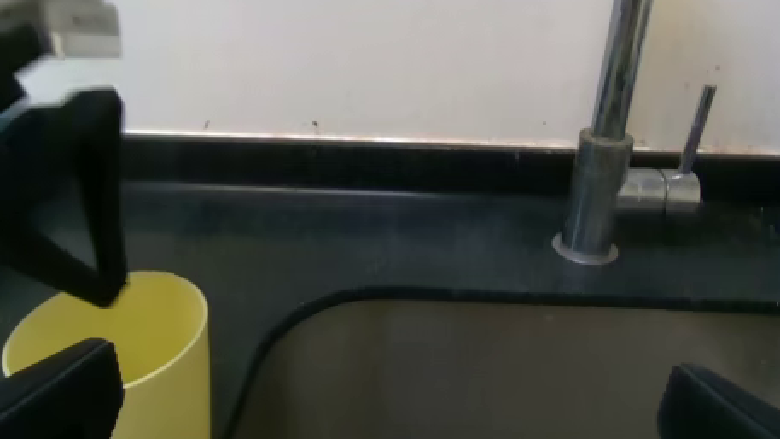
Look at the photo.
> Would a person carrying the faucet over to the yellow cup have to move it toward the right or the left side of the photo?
left
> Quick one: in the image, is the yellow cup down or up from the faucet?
down
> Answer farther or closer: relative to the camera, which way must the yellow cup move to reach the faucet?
farther
